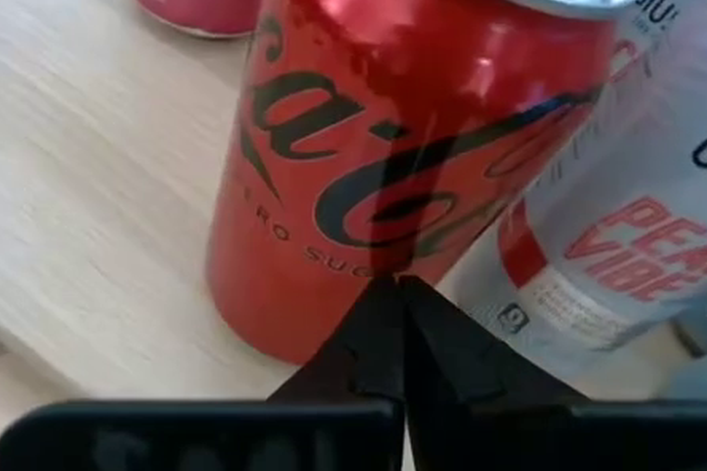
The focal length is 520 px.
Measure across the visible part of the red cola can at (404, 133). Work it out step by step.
Actual size ≈ 6.0 cm
Edge pixels: (240, 97), (540, 163)
Size in pixels = √((540 - 240)² + (163 - 97)²) = 307 px
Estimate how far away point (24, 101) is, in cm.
18.0
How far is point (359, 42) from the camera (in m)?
0.08
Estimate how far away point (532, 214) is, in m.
0.15
